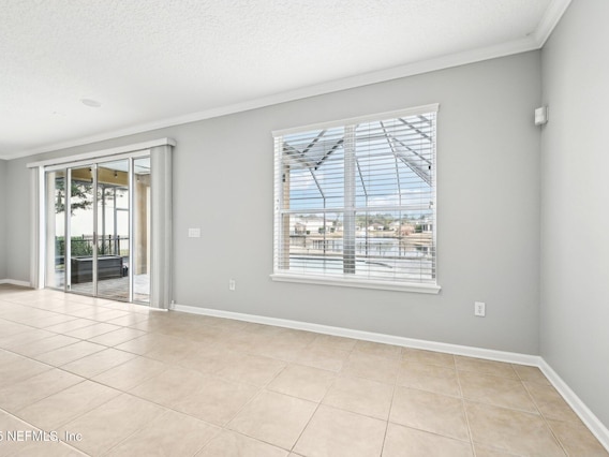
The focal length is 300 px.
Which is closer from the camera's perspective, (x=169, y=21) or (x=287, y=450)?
(x=287, y=450)

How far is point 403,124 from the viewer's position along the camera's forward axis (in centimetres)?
301

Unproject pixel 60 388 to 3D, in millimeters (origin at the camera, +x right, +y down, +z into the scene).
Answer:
(-1789, 1176, 2187)

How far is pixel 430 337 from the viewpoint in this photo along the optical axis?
2864 millimetres

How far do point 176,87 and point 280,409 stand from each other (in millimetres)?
3400

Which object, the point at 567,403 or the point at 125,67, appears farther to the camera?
the point at 125,67

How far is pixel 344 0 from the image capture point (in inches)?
82.5

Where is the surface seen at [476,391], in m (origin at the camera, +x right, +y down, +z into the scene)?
(1.26, 1.19, 2.15)

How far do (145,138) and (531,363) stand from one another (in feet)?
18.0

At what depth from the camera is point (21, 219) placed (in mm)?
6157

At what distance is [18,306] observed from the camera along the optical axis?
4.48 meters

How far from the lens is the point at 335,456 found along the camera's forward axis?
1.54 metres

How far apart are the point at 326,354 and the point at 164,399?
4.57ft

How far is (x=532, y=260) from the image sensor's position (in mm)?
2514

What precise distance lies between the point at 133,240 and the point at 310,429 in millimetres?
4105

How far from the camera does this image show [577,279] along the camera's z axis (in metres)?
1.94

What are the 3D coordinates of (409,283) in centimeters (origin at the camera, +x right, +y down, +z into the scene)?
(104, 55, 294)

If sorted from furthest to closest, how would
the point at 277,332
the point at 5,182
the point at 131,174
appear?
the point at 5,182 → the point at 131,174 → the point at 277,332

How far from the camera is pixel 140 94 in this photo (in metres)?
3.55

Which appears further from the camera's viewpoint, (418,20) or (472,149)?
(472,149)

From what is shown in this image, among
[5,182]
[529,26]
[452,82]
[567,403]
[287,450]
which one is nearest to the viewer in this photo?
[287,450]

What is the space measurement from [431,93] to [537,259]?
1.78 m

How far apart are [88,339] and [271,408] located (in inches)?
94.4
